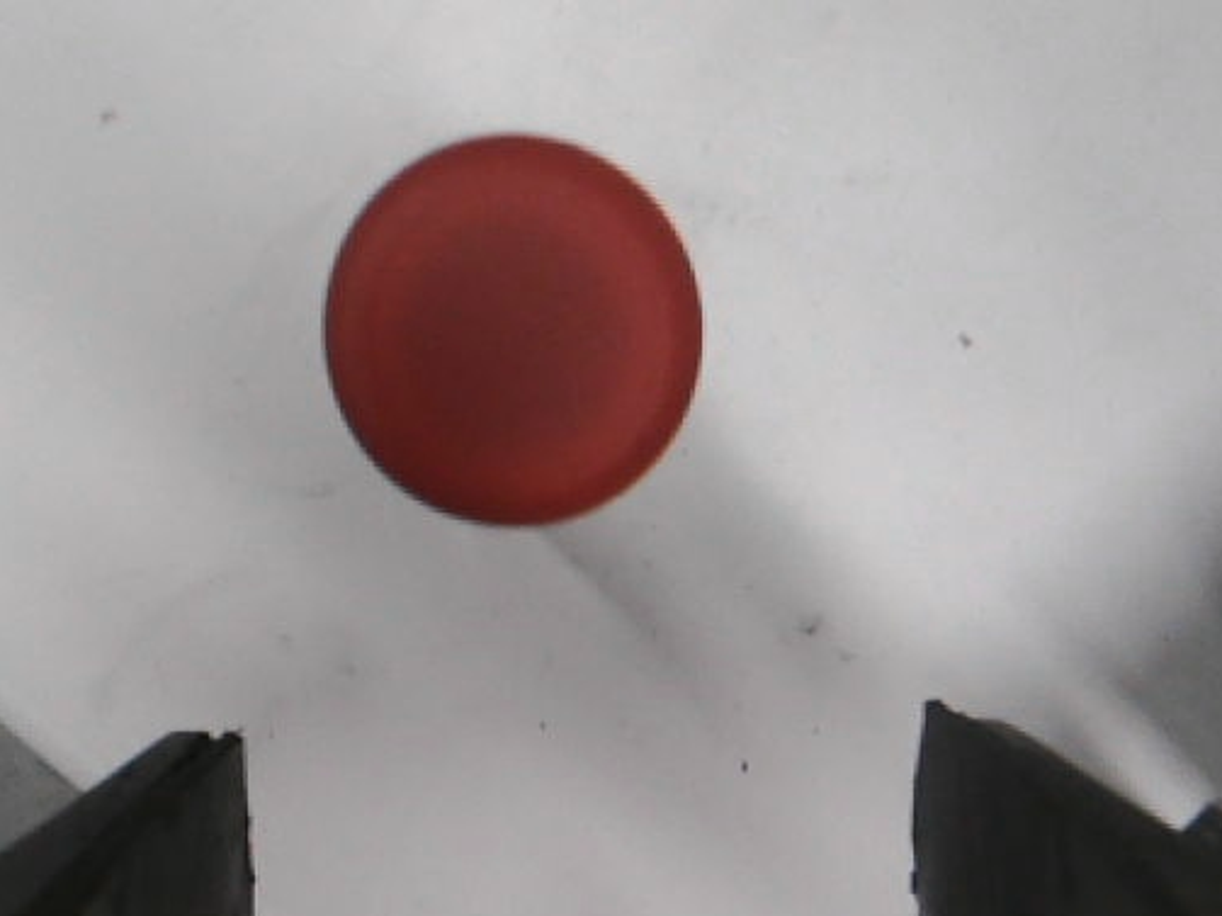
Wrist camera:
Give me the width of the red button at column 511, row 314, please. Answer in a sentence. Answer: The true width of the red button at column 511, row 314 is 3.8 cm.
